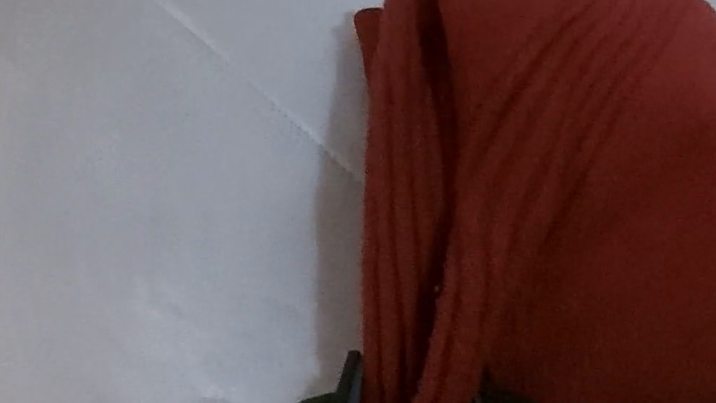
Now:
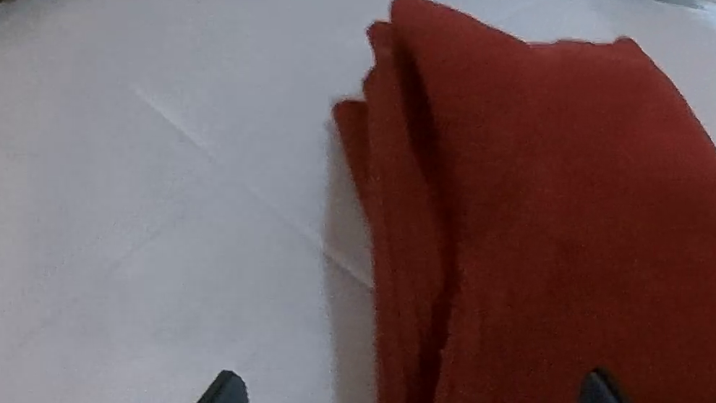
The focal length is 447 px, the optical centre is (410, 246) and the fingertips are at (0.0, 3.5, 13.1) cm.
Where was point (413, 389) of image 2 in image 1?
[406, 341]
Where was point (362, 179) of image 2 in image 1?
[374, 88]
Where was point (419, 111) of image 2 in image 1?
[431, 13]
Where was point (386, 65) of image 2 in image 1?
out of view
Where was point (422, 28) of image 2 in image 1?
out of view
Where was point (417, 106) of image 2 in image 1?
[429, 9]
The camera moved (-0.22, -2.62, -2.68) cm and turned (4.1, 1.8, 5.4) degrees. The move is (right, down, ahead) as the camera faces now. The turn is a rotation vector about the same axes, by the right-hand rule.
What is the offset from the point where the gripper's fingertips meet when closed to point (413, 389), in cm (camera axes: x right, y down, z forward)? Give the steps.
Match in image 1: (406, 341)
Lens distortion: too large to triangulate
Depth ≈ 14.3 cm
Right of the camera = (x - centre x) · depth / focal length = (413 - 410) · 14.3 / 447 = 0.1 cm
Down from the camera = (y - centre y) · depth / focal length = (389 - 246) · 14.3 / 447 = 4.6 cm
Offset = (right, down, depth) - fingertips = (0.1, 4.6, 14.3) - (0.0, 3.5, 13.1) = (0.1, 1.1, 1.2) cm
Would closing now pinch that exact spot? maybe
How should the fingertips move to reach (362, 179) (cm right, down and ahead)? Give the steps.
Match in image 1: (374, 88)
Lens distortion: too large to triangulate
Depth ≈ 24.5 cm
Right of the camera = (x - centre x) · depth / focal length = (362 - 410) · 24.5 / 447 = -2.6 cm
Down from the camera = (y - centre y) · depth / focal length = (179 - 246) · 24.5 / 447 = -3.7 cm
Offset = (right, down, depth) - fingertips = (-2.6, -3.7, 24.5) - (0.0, 3.5, 13.1) = (-2.6, -7.2, 11.4) cm
Would closing now pinch that exact spot? no
